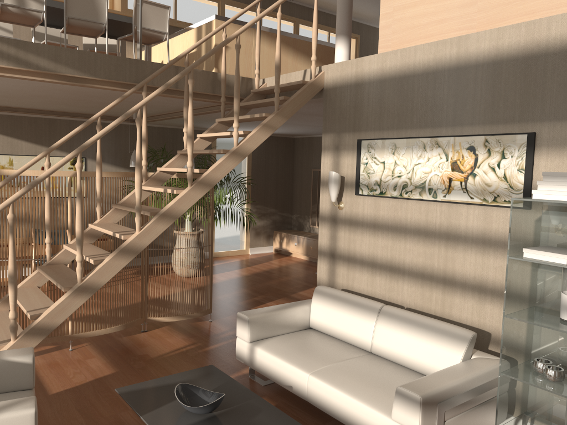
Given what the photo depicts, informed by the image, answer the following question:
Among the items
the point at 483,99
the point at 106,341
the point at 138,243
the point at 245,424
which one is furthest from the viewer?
the point at 106,341

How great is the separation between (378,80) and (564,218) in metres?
1.95

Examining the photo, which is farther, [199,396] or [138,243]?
[138,243]

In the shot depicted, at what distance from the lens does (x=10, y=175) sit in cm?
394

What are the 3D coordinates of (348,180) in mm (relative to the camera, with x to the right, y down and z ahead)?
(586, -287, 4421)

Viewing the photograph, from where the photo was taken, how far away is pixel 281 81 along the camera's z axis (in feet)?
16.9

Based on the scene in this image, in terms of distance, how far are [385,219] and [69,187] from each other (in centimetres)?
278

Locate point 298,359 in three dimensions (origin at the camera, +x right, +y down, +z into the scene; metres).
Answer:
(0.11, 1.03, 3.43)

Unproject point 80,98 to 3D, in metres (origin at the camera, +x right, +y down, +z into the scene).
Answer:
(-2.40, -1.35, 5.80)

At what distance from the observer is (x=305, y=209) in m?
10.1

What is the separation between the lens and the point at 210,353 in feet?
14.8

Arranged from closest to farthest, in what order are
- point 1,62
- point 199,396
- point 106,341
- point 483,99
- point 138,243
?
1. point 199,396
2. point 483,99
3. point 138,243
4. point 1,62
5. point 106,341

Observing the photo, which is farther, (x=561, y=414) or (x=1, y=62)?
(x=1, y=62)

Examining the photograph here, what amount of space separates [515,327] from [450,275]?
0.90 m

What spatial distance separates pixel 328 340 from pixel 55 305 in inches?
78.8

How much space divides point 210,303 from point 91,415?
7.14ft

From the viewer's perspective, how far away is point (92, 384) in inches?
150

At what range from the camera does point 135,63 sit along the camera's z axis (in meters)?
4.60

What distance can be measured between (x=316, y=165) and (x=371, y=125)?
5.58 m

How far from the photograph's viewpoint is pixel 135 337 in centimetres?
488

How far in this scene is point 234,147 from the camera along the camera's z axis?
4.13m

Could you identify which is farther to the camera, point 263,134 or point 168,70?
point 168,70

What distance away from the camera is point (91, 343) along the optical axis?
4.68 m
